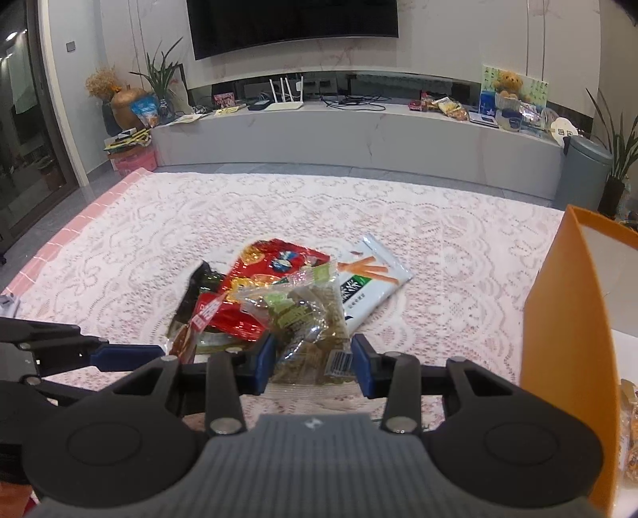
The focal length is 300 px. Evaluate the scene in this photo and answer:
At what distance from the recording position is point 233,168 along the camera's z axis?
161.0cm

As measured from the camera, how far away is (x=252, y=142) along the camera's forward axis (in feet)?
4.992

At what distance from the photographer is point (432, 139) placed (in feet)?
3.985

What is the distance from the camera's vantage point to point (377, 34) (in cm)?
107.5

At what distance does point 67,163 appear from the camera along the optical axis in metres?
1.783

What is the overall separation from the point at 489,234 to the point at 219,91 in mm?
1944

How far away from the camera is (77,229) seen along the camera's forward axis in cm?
44.6

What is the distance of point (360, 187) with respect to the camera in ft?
1.433

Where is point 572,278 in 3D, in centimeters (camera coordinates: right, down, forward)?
(17.1, 0.6, 14.4)

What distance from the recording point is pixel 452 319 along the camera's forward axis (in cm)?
24.3

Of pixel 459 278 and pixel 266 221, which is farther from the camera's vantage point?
pixel 266 221

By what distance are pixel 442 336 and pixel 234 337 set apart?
6.88 inches

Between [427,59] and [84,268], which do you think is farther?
[427,59]

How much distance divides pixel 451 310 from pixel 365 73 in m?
1.579

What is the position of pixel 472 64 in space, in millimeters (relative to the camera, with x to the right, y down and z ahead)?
(790, -1026, 1075)

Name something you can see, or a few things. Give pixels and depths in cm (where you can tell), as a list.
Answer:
- open box (566, 343): 12.9 cm
- clear candy bag (311, 319)
- stick-snack pouch (375, 279): 26.8 cm

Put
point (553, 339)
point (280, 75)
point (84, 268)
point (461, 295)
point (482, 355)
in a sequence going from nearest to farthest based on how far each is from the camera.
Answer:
point (553, 339) → point (482, 355) → point (461, 295) → point (84, 268) → point (280, 75)

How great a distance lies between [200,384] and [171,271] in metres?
0.276
